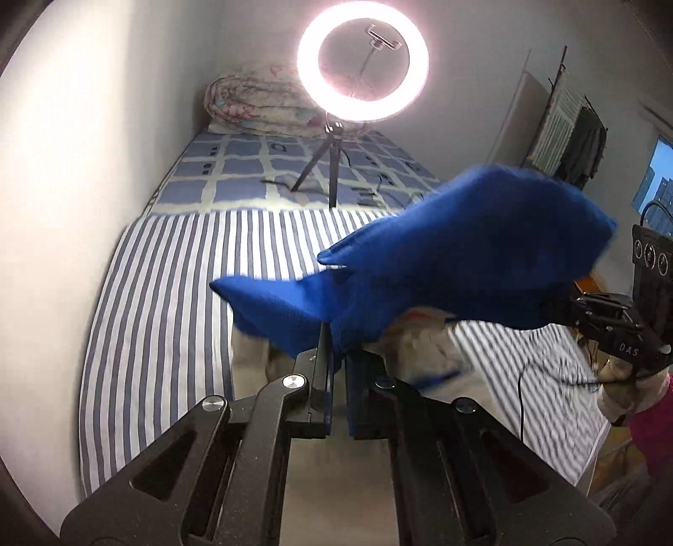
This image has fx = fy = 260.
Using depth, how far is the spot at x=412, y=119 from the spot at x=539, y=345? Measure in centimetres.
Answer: About 166.1 cm
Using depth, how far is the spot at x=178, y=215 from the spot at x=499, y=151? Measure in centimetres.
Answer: About 255.4 cm
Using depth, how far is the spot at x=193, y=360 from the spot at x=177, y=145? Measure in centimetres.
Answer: About 74.0 cm
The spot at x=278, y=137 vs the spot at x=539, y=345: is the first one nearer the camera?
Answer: No
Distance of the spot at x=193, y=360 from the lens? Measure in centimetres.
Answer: About 24.7 cm
